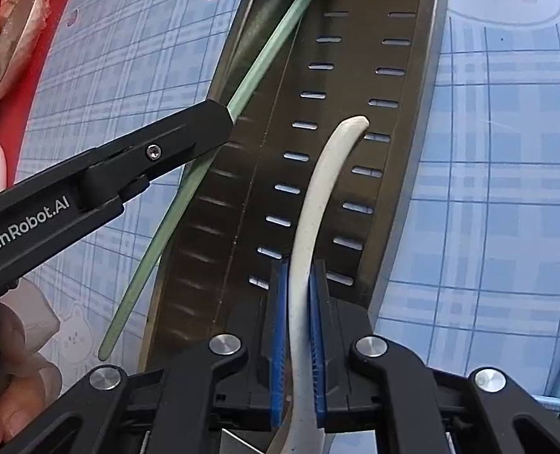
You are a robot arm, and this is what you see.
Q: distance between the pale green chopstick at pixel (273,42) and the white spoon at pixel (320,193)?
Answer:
9.3 centimeters
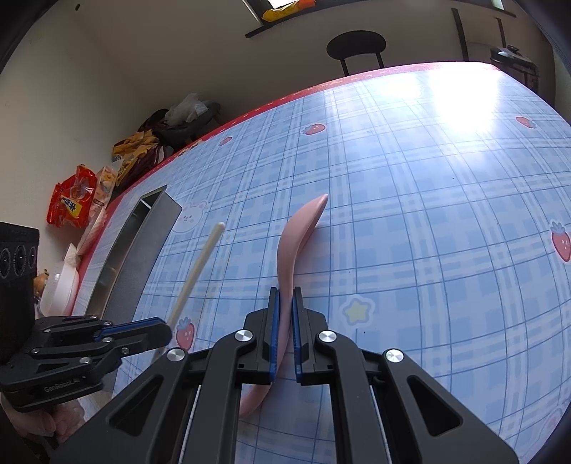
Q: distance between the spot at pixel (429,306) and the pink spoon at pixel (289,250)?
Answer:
8.3 centimeters
